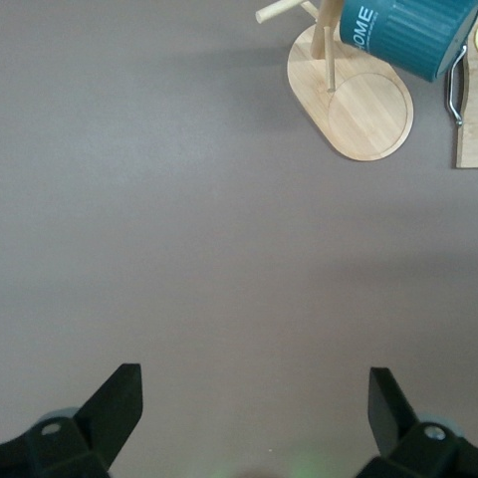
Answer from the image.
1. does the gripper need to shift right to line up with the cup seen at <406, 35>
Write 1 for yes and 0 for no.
1
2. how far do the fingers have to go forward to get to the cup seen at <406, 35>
0.176 meters.
